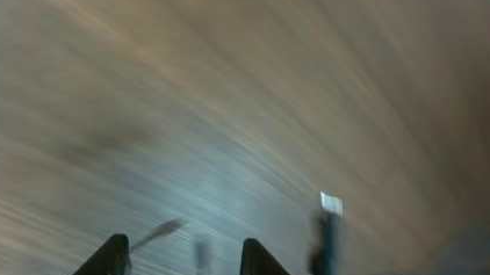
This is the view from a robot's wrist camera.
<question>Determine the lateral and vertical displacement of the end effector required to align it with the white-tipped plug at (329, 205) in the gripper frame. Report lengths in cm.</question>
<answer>15.8 to the right, then 20.1 down</answer>
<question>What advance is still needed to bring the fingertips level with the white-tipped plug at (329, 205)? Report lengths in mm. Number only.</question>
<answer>270</answer>
